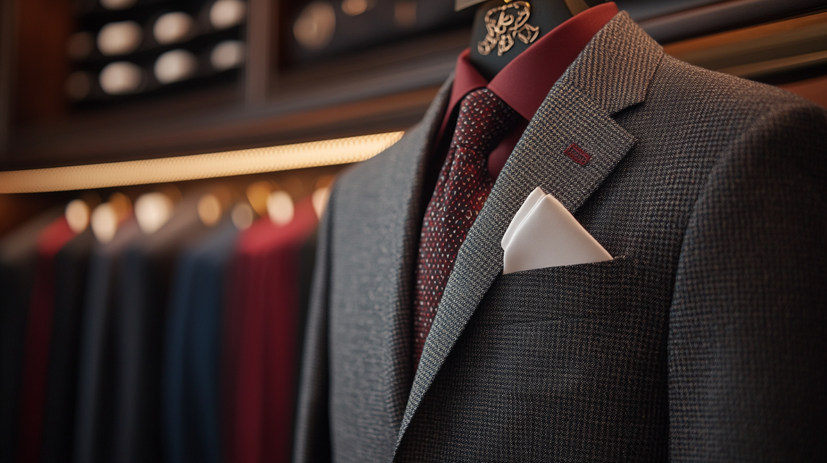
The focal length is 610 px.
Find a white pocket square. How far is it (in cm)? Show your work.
Position in the image: (547, 237)
Opposite edges: (505, 231), (610, 255)
Size in the image = sqrt((610 - 505)**2 + (255 - 231)**2) = 108 px
Real size ~ 8.0 cm
Distance from the camera = focal length * real size / size in the image = 610 * 8.0 / 108 = 45.2 cm
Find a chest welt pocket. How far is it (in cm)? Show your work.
Position in the image: (560, 292)
Opposite edges: (480, 307), (637, 278)
Size in the image = sqrt((637 - 480)**2 + (307 - 278)**2) = 160 px
Real size ~ 12.0 cm
Distance from the camera = focal length * real size / size in the image = 610 * 12.0 / 160 = 45.8 cm
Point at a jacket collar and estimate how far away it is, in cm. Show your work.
Position in the image: (549, 170)
Opposite edges: (397, 445), (638, 28)
Size in the image = sqrt((638 - 397)**2 + (445 - 28)**2) = 482 px
Real size ~ 38.5 cm
Distance from the camera = focal length * real size / size in the image = 610 * 38.5 / 482 = 48.7 cm
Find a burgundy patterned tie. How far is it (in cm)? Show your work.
Position in the image: (455, 202)
Opposite edges: (413, 366), (491, 91)
Size in the image = sqrt((491 - 413)**2 + (366 - 91)**2) = 286 px
Real size ~ 26.0 cm
Distance from the camera = focal length * real size / size in the image = 610 * 26.0 / 286 = 55.5 cm
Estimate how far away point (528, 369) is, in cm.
46.3
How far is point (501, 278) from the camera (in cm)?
47.8
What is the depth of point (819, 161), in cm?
40.6
